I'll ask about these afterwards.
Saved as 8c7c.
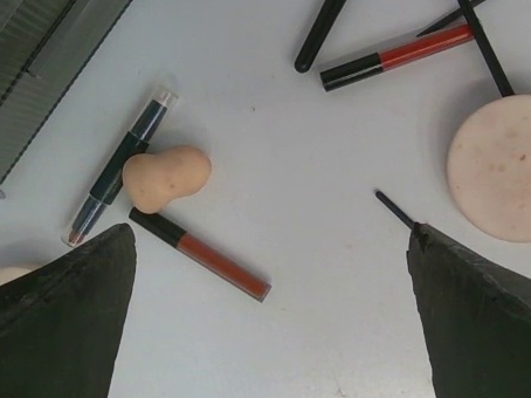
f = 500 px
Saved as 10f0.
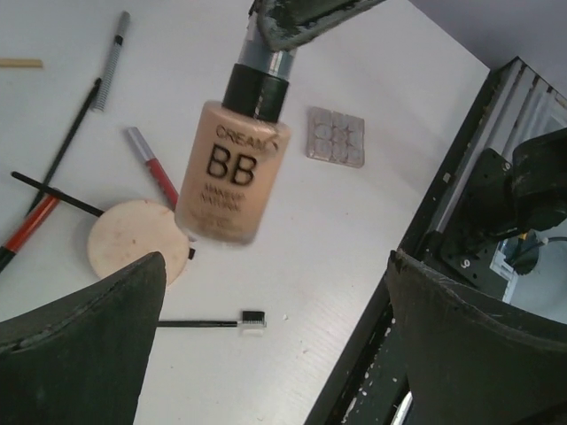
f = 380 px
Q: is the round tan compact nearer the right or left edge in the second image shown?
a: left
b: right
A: a: left
